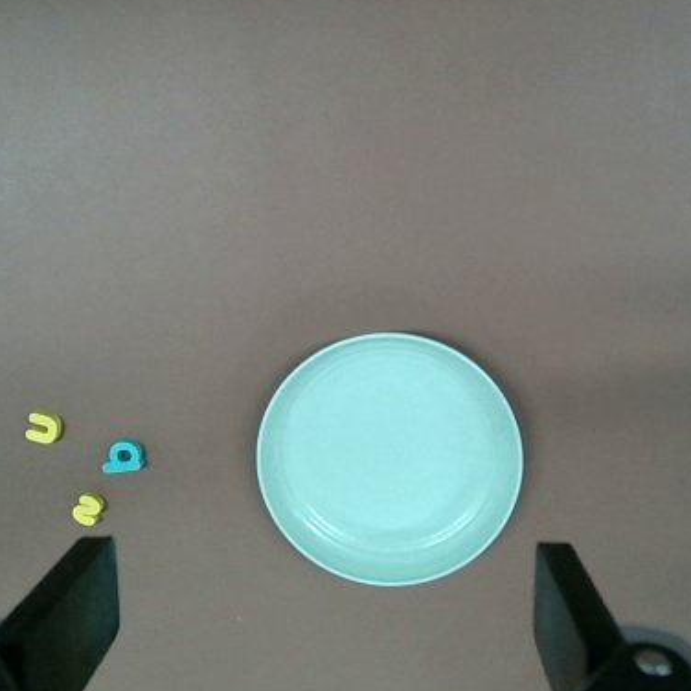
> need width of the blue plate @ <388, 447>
Roughly 7.8 inches.
